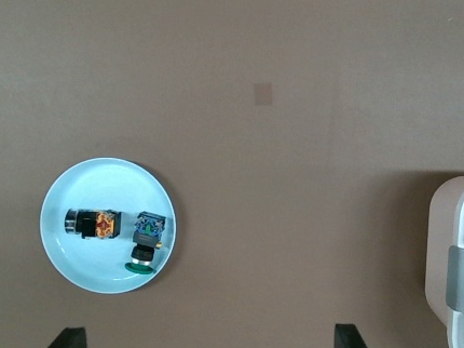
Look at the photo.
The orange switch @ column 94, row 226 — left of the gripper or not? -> yes
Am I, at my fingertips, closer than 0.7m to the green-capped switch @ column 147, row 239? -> yes
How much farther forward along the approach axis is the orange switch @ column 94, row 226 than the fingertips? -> roughly 15.1in
